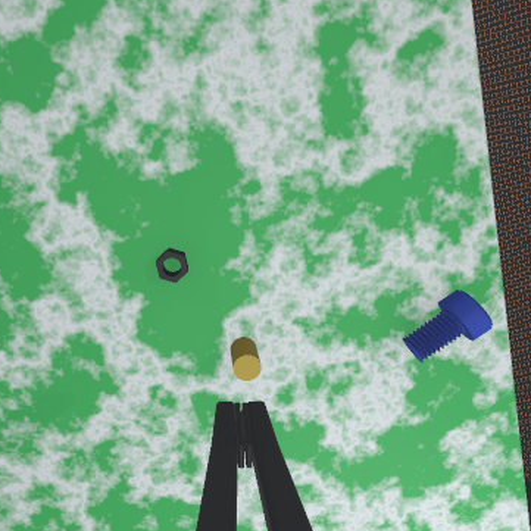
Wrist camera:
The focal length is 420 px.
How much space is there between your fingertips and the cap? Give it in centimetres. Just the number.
10.9
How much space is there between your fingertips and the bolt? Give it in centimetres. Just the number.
18.3
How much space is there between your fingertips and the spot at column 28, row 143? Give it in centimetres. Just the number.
20.6
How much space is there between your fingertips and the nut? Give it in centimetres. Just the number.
13.0
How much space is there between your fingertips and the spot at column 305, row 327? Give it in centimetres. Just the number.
14.3
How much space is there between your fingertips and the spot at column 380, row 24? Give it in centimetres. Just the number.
23.5
